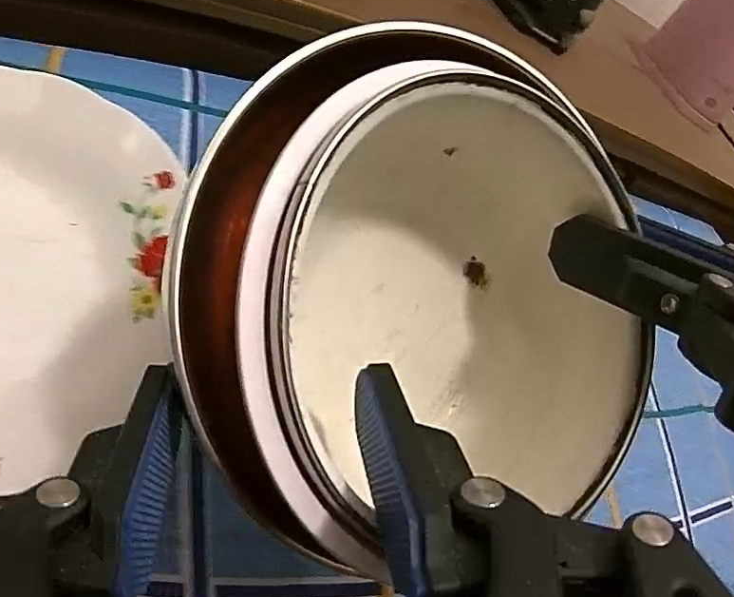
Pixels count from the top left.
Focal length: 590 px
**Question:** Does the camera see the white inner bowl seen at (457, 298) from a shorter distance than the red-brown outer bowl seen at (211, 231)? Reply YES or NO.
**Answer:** NO

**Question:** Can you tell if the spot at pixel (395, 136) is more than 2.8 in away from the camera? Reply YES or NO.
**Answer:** YES

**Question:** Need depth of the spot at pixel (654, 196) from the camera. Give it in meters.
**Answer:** 0.564 m from the camera.

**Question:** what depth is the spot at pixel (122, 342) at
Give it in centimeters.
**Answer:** The camera is 19.7 cm from the spot at pixel (122, 342).

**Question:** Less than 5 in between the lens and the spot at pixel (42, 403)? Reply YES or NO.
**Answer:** NO

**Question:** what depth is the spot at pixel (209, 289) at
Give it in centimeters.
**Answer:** Around 9.7 cm.

